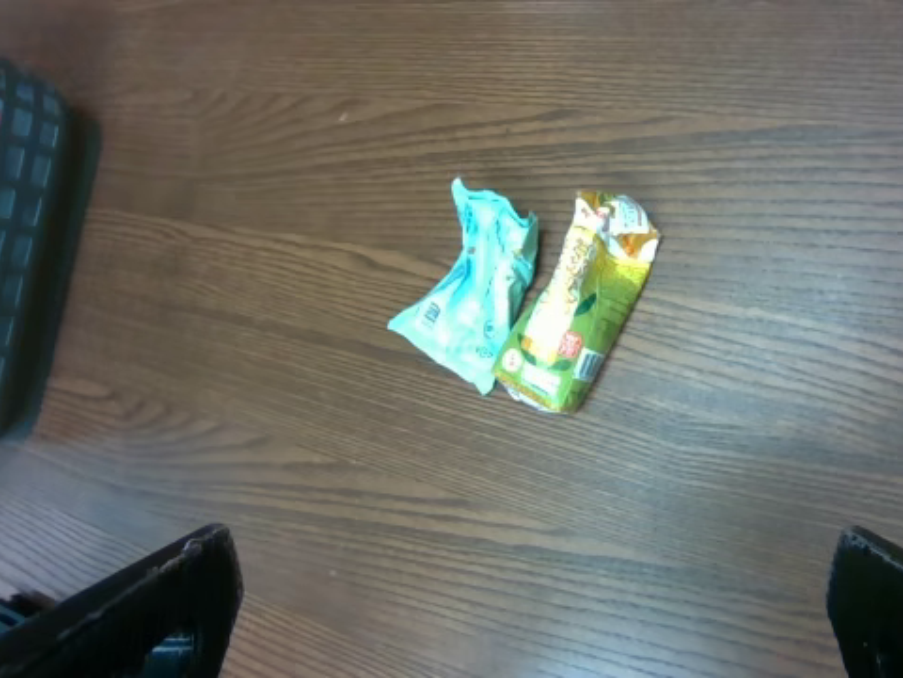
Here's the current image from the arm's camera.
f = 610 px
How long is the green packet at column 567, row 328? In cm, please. 14.1
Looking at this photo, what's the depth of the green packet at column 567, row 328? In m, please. 0.367
